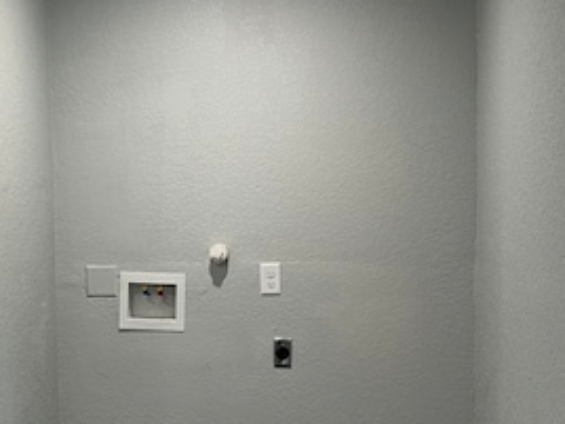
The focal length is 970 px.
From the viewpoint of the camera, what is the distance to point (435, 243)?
3.73 metres

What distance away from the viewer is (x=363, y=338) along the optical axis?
3.75 m

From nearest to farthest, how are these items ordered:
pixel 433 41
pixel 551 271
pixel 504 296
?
1. pixel 551 271
2. pixel 504 296
3. pixel 433 41

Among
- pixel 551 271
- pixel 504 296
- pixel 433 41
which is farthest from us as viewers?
pixel 433 41

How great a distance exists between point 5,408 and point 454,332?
5.56ft

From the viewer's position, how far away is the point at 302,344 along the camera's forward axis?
3.76 m

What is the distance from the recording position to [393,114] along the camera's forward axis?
3.73 m

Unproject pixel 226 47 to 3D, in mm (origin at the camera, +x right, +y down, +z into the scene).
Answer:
(-218, -621, 3733)

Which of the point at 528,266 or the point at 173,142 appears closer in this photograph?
the point at 528,266

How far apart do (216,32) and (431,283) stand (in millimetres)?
1250

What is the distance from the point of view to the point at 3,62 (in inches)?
126

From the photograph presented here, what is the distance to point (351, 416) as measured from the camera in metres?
3.76

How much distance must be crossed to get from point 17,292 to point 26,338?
0.64 ft

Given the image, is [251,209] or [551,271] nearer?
[551,271]

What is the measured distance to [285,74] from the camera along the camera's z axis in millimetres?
3731

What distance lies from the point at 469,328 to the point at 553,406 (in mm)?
1304

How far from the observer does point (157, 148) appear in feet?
12.3

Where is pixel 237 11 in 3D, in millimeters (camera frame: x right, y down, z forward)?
(-178, -754, 3737)

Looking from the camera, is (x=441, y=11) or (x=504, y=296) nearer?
(x=504, y=296)

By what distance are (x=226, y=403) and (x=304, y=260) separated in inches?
25.3

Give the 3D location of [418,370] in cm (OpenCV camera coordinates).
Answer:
(51, 61, 375)

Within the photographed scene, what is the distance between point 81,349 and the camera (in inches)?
149

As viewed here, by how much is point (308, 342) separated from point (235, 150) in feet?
2.60
